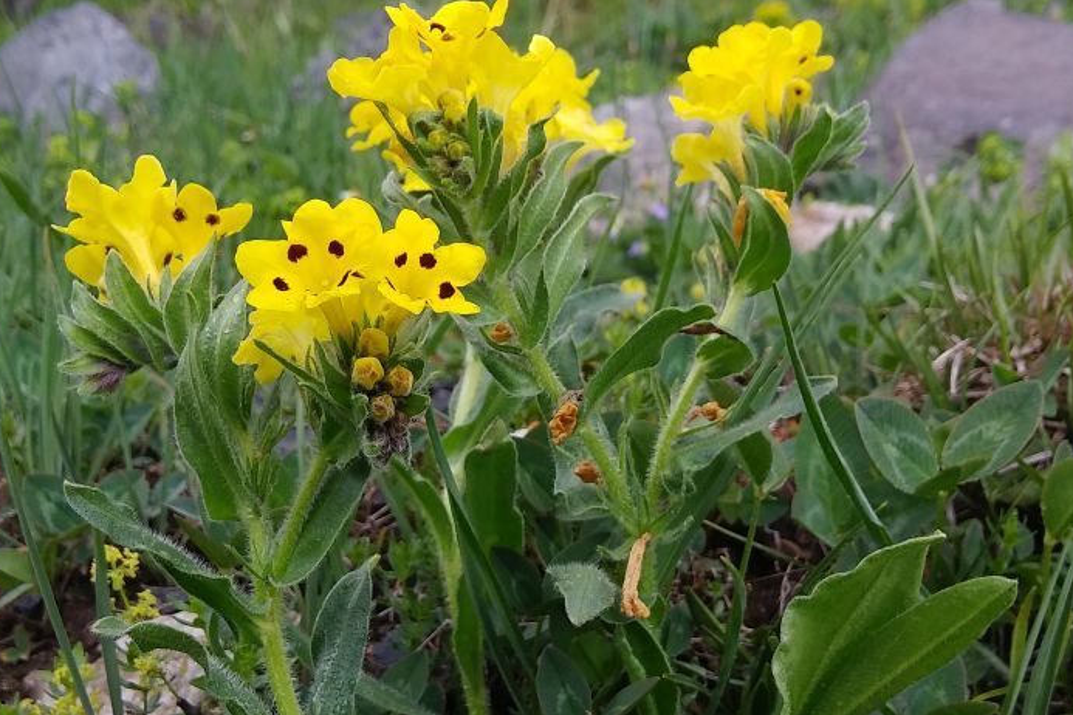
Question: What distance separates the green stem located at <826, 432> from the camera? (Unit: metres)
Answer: 0.342 metres

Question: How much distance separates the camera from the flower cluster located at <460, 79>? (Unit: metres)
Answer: 0.317 metres

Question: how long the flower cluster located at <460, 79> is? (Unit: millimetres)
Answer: 61 millimetres

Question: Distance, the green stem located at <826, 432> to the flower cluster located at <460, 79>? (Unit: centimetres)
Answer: 11.3 centimetres

